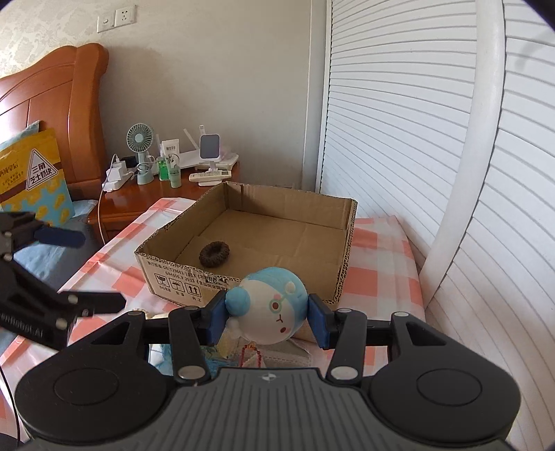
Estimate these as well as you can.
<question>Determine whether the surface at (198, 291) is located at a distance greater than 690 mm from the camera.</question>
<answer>no</answer>
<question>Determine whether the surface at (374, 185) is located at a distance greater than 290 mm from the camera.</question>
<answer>yes</answer>
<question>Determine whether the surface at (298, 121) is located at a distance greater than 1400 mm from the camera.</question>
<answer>no</answer>
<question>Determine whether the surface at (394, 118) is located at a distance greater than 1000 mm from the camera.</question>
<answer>no</answer>
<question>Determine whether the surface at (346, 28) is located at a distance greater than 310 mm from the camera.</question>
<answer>yes</answer>
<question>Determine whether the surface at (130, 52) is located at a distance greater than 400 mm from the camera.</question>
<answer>yes</answer>
